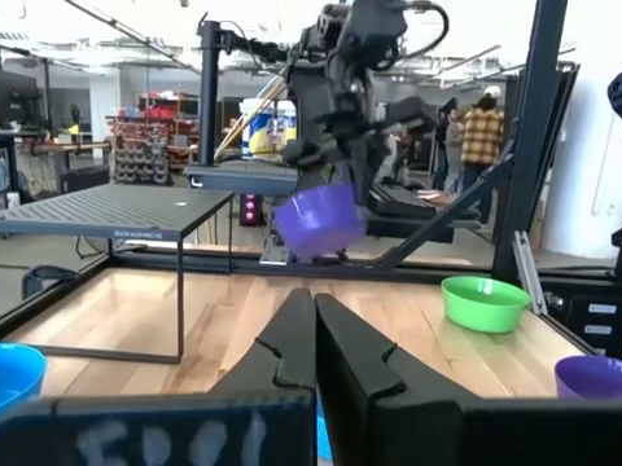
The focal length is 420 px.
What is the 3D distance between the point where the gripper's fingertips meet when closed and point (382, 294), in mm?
703

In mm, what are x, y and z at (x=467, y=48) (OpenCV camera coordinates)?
(1480, -1764, 4124)

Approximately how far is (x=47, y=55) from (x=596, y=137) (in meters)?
5.076

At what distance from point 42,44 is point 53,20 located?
282 mm

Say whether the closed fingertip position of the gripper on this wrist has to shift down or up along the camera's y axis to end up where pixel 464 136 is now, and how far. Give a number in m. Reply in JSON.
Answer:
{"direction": "up", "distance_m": 0.872}

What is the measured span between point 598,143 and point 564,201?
0.493 metres

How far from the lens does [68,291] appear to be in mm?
650

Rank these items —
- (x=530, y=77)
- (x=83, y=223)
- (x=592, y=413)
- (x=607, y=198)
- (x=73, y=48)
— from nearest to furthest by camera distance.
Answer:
(x=592, y=413)
(x=83, y=223)
(x=530, y=77)
(x=607, y=198)
(x=73, y=48)

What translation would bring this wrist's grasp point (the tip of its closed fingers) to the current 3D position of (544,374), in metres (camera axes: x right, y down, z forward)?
(0.301, 0.165, 0.454)

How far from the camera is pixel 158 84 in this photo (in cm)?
429.5

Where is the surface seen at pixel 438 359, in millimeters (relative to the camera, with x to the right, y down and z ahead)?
(172, 172, 581)

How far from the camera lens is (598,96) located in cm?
327.4

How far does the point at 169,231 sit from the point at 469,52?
4389 mm

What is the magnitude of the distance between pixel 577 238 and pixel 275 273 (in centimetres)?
347.7

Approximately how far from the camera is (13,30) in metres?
4.028

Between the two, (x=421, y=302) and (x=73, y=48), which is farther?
(x=73, y=48)

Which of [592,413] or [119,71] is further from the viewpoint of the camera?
[119,71]

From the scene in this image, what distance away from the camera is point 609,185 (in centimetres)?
330.0

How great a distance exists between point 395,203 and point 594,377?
4.329ft

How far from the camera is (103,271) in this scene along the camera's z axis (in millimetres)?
754

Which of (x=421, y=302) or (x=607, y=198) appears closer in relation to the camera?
(x=421, y=302)

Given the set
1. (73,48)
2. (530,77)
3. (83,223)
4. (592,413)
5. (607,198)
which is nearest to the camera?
(592,413)

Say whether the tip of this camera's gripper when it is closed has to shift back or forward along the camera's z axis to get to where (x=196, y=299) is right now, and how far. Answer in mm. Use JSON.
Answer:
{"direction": "forward", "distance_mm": 559}

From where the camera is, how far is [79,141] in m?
4.006

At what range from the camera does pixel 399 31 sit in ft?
1.473

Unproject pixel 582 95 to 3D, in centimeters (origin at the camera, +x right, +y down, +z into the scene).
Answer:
(207.6, -106.0, 337.1)

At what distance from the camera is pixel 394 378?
0.212 feet
